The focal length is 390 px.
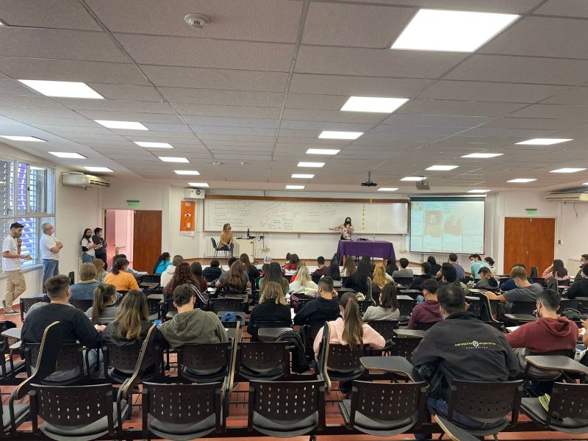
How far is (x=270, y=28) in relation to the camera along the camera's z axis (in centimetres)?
226

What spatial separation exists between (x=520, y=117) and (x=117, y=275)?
5.36 m

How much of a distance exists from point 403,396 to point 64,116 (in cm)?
460

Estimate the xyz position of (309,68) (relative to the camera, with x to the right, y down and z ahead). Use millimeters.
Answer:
(112, -1126, 2887)

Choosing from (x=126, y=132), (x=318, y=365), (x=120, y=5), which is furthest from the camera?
(x=126, y=132)

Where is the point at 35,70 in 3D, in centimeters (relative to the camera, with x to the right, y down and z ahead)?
(-204, -118, 307)

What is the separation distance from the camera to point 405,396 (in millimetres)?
2379

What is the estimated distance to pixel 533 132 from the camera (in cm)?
486

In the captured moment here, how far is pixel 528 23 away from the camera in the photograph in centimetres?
217

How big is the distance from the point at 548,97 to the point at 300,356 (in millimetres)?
3181

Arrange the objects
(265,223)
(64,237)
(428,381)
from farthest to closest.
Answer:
(265,223)
(64,237)
(428,381)

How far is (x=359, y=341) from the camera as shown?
10.6ft

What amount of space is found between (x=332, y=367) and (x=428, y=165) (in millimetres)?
5563

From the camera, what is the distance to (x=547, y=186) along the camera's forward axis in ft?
37.9

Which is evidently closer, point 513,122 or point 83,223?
point 513,122

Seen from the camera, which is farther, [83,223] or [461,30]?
[83,223]

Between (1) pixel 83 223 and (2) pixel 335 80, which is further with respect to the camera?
(1) pixel 83 223

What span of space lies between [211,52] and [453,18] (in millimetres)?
1519

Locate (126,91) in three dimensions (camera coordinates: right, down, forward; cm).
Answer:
(-153, -117, 354)

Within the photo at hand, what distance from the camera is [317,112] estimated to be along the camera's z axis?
4.09 metres

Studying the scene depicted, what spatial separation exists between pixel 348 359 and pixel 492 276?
14.8ft

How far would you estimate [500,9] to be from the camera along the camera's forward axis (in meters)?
2.01

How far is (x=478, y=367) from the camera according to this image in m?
2.36
